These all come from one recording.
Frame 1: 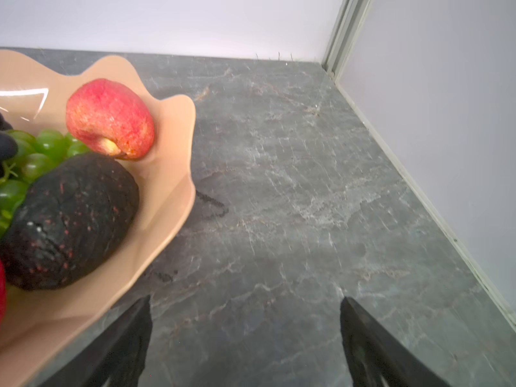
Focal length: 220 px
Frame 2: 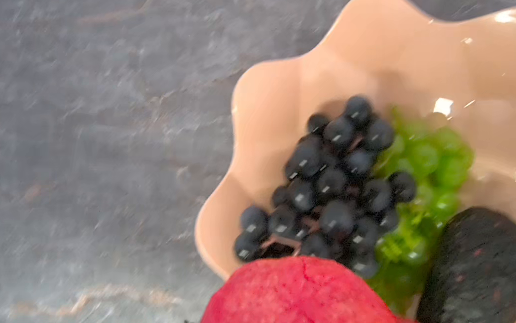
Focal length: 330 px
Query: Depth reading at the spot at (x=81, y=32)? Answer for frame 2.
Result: 14.3 inches
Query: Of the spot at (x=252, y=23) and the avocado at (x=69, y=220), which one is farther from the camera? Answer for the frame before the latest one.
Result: The spot at (x=252, y=23)
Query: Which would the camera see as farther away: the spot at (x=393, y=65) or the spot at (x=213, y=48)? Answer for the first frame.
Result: The spot at (x=213, y=48)
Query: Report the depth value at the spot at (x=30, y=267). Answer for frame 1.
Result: 4.0 inches
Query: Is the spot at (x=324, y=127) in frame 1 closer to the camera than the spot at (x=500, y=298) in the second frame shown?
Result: Nope
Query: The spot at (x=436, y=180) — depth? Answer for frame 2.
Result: 8.1 inches
